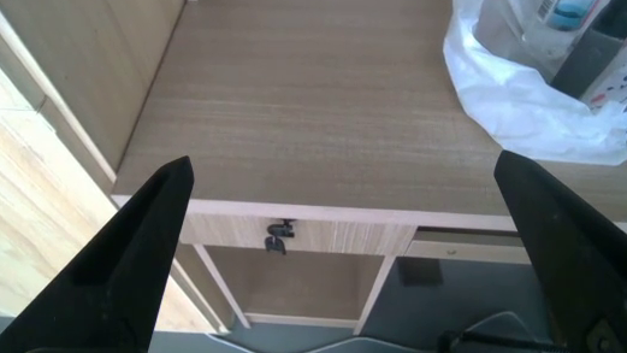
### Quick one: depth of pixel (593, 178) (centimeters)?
40.8 cm

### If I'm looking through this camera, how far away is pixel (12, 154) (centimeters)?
34.4 cm

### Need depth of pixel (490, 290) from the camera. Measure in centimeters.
104.9 cm

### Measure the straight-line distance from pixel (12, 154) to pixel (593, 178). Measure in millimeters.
556 mm

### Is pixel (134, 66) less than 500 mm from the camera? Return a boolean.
true

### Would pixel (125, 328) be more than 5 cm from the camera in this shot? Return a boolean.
true

